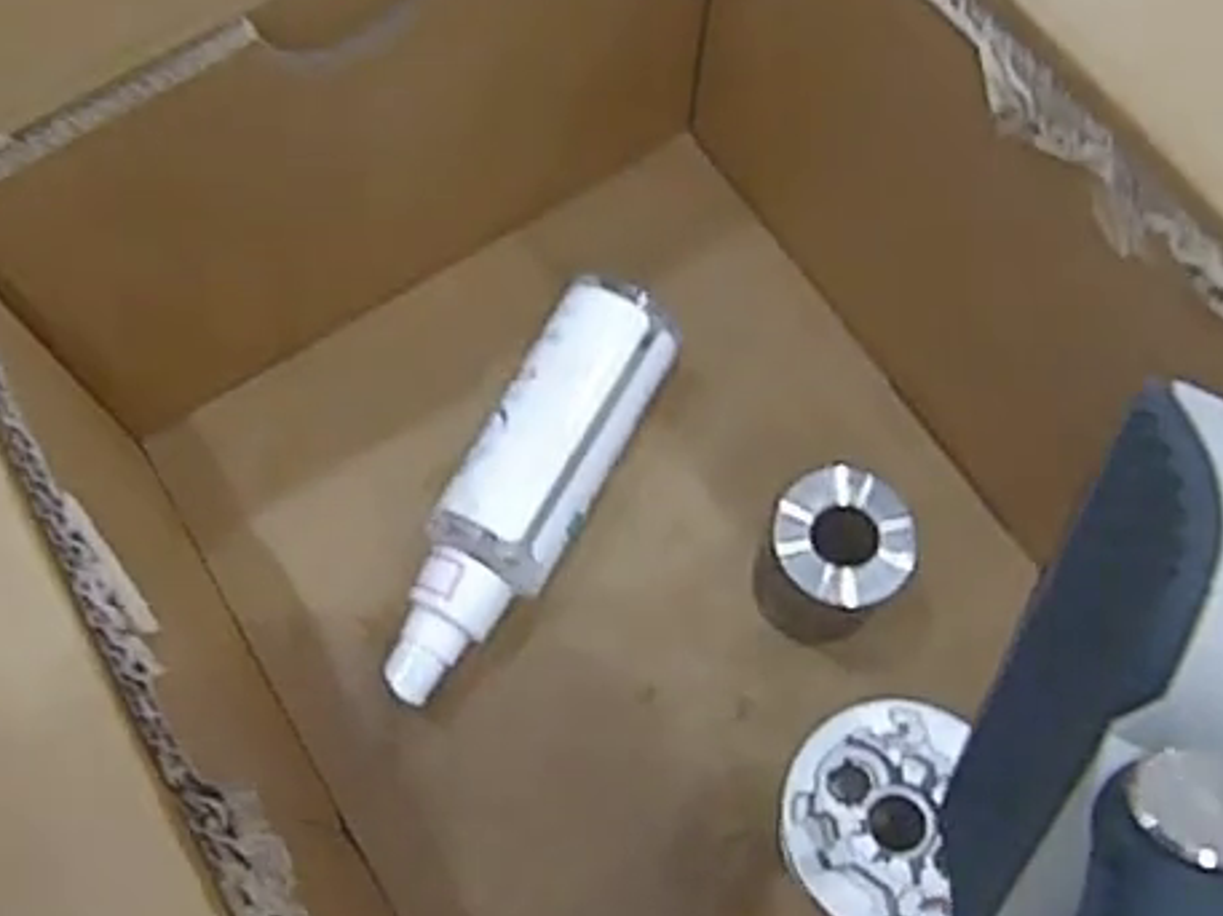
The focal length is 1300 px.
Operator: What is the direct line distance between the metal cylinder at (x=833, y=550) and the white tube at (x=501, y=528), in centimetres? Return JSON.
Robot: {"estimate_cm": 9.2}
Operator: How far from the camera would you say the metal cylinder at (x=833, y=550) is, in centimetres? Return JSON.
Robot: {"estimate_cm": 36.1}
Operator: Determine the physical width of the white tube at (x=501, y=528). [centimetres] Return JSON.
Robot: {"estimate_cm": 3.8}
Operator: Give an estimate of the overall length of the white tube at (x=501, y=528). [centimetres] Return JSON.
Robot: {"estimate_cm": 13.4}
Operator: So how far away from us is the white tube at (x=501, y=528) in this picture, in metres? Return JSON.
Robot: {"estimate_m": 0.361}
